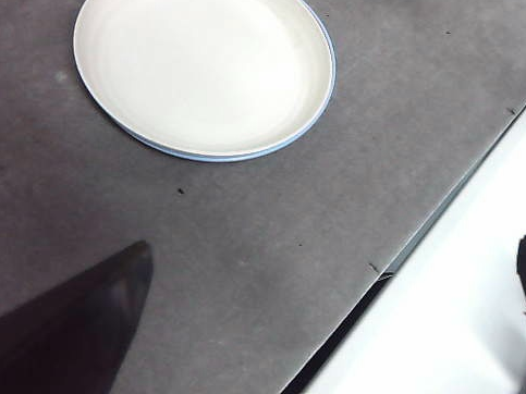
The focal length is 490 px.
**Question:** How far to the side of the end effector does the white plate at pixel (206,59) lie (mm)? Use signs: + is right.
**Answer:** -115

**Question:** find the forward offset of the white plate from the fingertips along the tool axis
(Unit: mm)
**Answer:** 320

